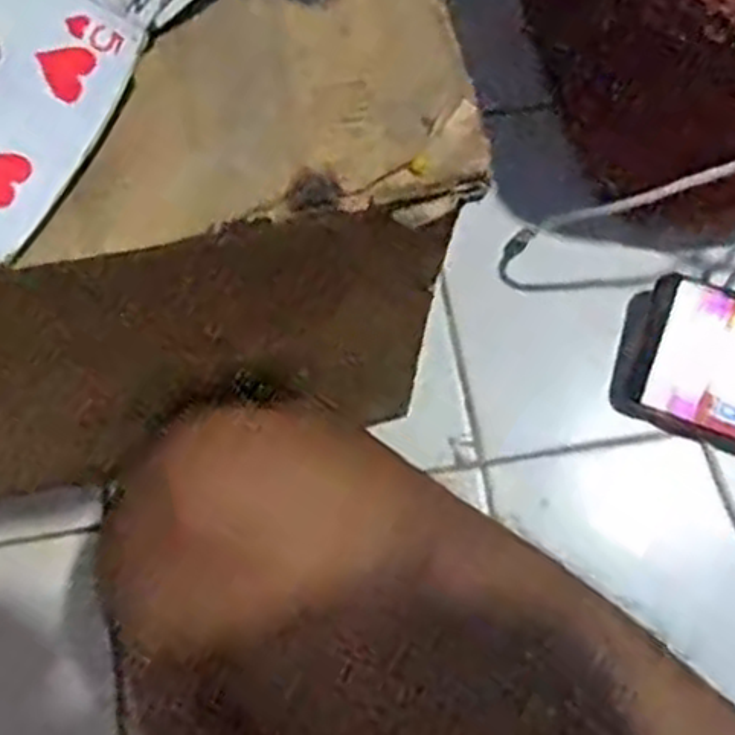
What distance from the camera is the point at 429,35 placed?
22.7 centimetres

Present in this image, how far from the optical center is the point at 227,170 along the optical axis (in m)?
0.221

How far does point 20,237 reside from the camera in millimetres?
211

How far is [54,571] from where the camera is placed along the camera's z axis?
54.0 cm

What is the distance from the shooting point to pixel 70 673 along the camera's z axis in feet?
1.752

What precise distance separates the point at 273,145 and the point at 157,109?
0.099ft

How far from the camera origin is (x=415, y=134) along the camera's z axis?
0.222m

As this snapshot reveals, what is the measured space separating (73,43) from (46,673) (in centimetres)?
40.6

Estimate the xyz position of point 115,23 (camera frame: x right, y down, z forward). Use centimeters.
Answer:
(-5.7, -7.8, 21.1)

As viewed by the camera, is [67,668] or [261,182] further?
[67,668]

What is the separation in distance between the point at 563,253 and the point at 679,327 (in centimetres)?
7.6

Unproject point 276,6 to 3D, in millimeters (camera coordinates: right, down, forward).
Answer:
(-22, -88, 230)

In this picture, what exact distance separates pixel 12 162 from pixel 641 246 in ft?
1.393

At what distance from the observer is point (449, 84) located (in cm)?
22.4

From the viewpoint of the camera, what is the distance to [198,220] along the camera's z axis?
21.5 cm

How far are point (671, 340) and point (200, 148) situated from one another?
0.373m

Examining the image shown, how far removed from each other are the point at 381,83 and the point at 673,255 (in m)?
0.382

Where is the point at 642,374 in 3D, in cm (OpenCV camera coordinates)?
(14.4, 0.1, 53.8)

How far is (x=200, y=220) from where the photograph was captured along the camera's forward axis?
21.5 cm

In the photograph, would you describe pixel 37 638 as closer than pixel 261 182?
No
